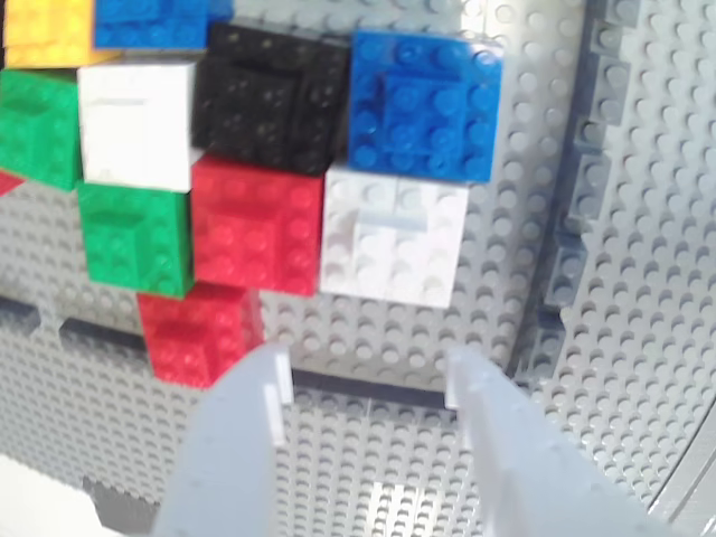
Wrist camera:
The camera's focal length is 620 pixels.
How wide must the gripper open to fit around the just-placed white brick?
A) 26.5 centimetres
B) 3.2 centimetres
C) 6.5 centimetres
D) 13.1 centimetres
B
